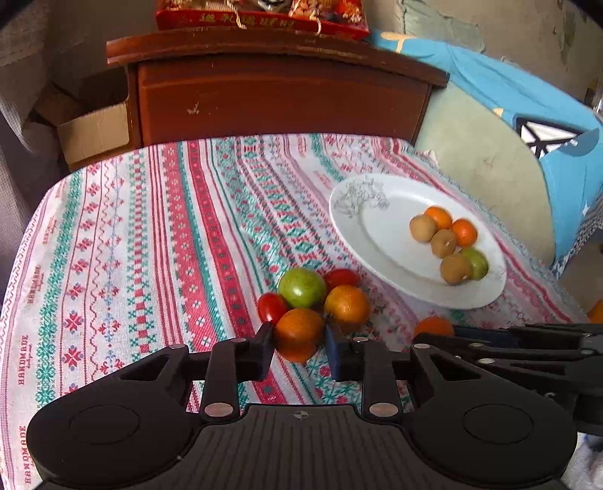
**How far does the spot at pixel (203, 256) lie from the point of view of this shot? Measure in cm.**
21.1 centimetres.

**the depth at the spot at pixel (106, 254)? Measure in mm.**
198 millimetres.

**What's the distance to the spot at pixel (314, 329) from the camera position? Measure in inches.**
5.8 inches.

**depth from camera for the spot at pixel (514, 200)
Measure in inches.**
12.7 inches.

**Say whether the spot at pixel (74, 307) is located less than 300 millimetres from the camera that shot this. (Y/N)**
Y.

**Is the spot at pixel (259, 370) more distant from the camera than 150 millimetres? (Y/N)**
N.

